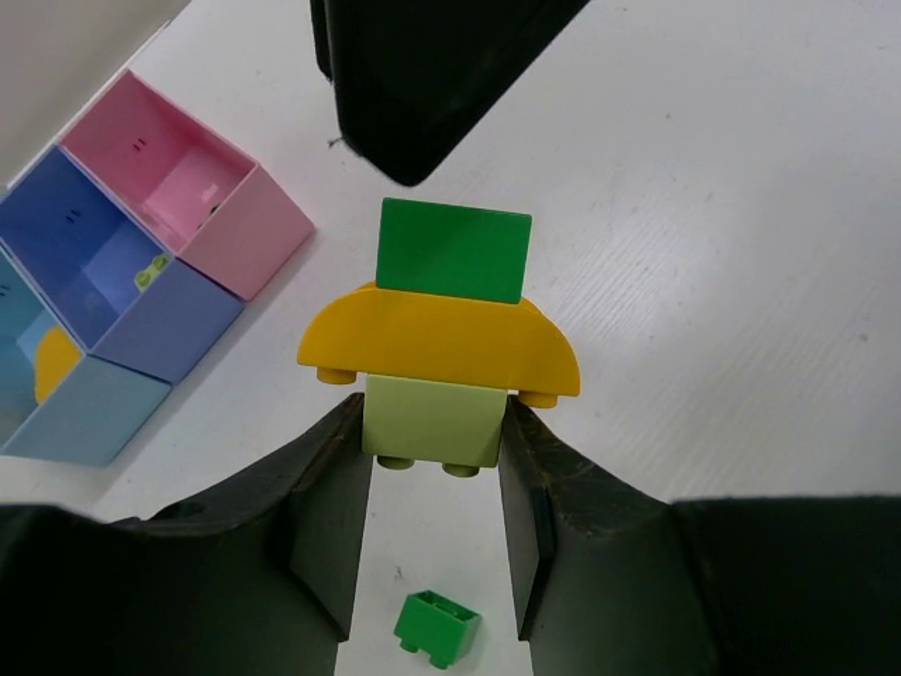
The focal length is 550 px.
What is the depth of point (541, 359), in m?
0.121
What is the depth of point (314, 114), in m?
0.429
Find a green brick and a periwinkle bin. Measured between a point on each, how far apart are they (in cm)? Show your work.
Green brick: at (442, 249), depth ≈ 11.6 cm
Periwinkle bin: at (66, 233), depth ≈ 41.8 cm
Offset in the image plane ≈ 30.2 cm
Depth offset = 41.8 - 11.6 = 30.2 cm
Total distance = √(offset in the image plane² + depth offset²) = √(30.2² + 30.2²) = 42.7 cm
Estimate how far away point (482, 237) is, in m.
0.115
